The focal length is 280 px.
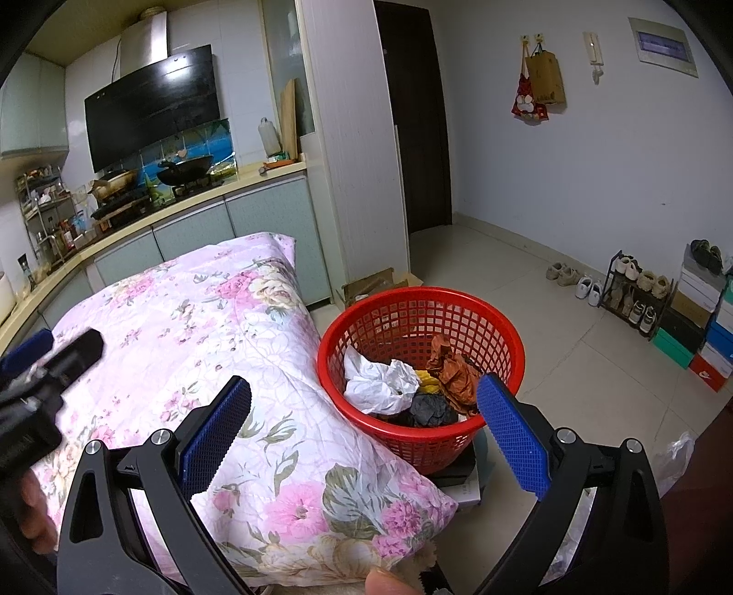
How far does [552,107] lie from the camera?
3.616 feet

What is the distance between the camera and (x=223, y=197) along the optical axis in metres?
1.047

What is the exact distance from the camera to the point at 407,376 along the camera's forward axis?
283mm

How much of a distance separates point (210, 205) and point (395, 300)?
3.457 feet

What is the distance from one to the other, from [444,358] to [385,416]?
3.56 inches

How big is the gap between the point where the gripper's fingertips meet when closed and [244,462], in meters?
0.119

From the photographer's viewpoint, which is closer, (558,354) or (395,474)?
(395,474)

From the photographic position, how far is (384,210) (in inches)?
43.93

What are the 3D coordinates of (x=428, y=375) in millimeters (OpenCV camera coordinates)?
(81, 95, 340)

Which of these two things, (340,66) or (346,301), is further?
(346,301)

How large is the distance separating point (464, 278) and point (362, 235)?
30.39 inches

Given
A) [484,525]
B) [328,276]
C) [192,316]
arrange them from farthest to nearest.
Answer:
[328,276], [484,525], [192,316]

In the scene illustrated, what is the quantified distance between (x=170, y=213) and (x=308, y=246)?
682mm

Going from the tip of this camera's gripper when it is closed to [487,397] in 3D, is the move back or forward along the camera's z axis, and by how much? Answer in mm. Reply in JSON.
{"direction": "back", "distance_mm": 31}

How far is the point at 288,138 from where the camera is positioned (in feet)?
3.625

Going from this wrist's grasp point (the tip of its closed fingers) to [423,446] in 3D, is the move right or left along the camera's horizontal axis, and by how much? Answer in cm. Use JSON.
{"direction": "right", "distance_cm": 5.1}

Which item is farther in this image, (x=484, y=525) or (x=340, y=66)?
(x=340, y=66)

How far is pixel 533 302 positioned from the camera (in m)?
1.308

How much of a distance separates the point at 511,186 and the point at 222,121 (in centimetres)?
196.6

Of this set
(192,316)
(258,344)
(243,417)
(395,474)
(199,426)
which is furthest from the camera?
(192,316)

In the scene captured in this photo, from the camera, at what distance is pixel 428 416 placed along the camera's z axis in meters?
0.260

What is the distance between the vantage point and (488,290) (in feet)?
4.802

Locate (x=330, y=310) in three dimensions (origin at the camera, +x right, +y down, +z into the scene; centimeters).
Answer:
(-17.6, 5.3, 147.5)

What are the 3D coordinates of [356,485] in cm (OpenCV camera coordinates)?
(-0.4, 11.7, 15.0)

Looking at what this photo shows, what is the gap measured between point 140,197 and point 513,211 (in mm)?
2386

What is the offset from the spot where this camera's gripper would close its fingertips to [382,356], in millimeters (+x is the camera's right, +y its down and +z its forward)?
(25, 40, 248)

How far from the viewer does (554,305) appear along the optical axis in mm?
1261
